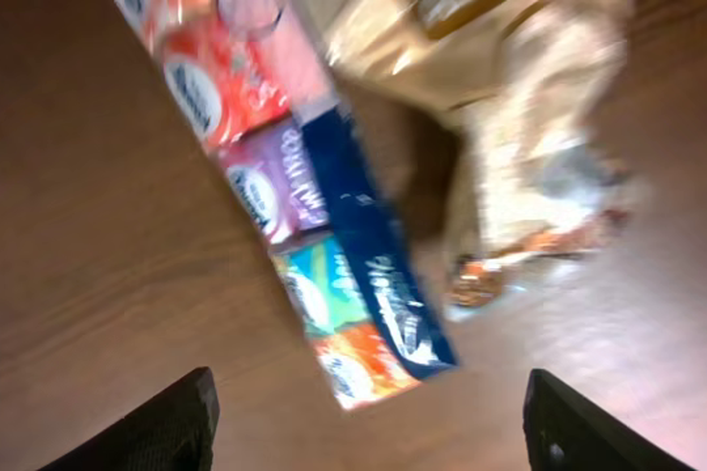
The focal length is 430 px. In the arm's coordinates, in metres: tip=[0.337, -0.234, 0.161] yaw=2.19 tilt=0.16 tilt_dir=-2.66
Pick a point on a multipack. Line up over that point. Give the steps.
Multipack: pixel (310, 249)
Going straight down, the gripper lands at: (367, 243)
Error right in the picture ~ -0.027 m
Error up in the picture ~ -0.003 m
Picture right, in the arm's axes = (cos(yaw), sin(yaw)) = (cos(2.19), sin(2.19)) = (-0.580, 0.814)
Picture up, in the arm's axes = (-sin(yaw), cos(yaw)) = (-0.814, -0.580)
Move = error right * picture right + error up * picture up = -0.027 * (-0.580, 0.814) + (-0.003) * (-0.814, -0.580) = (0.018, -0.020) m
New position = tip + move = (0.337, -0.234) + (0.018, -0.020) = (0.355, -0.254) m
Distance to move = sqrt(0.018**2 + (-0.020)**2) = 0.027 m
Lined up before moving (within 0.02 m)? 0.027 >= 0.02, so no
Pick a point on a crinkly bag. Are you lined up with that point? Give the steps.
Crinkly bag: pixel (532, 144)
Going straight down, the gripper lands at: (367, 243)
Error right in the picture ~ 0.087 m
Error up in the picture ~ 0.046 m
Picture right, in the arm's axes = (cos(yaw), sin(yaw)) = (cos(2.19), sin(2.19)) = (-0.580, 0.814)
Picture up, in the arm's axes = (-sin(yaw), cos(yaw)) = (-0.814, -0.580)
Move = error right * picture right + error up * picture up = 0.087 * (-0.580, 0.814) + 0.046 * (-0.814, -0.580) = (-0.088, 0.044) m
New position = tip + move = (0.337, -0.234) + (-0.088, 0.044) = (0.249, -0.190) m
Distance to move = sqrt((-0.088)**2 + 0.044**2) = 0.098 m
Lined up (within 0.02 m)? 0.098 >= 0.02, so no
